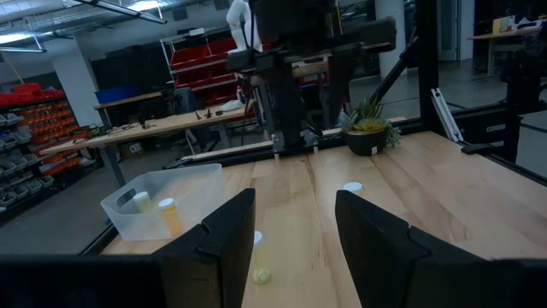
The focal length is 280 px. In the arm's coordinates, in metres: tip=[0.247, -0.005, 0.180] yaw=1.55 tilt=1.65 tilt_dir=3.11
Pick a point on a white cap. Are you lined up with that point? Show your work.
White cap: at (166, 204)
Going straight down, the gripper lands: below the picture
Offset right in the picture ≈ -0.221 m
Offset up in the picture ≈ 0.325 m
Picture right, in the arm's axes = (cos(yaw), sin(yaw)) = (cos(1.55), sin(1.55)) = (0.021, 1.000)
Picture up, in the arm's axes = (-sin(yaw), cos(yaw)) = (-1.000, 0.021)
Move = offset right · picture right + offset up · picture up = -0.221 · (0.021, 1.000) + 0.325 · (-1.000, 0.021) = (-0.330, -0.214) m
New position = tip + move = (0.247, -0.005) + (-0.330, -0.214) = (-0.083, -0.219) m
Length of the move = √((-0.330)² + (-0.214)²) = 0.393 m
Lined up (within 0.02 m)? 0.393 ≥ 0.02, so no
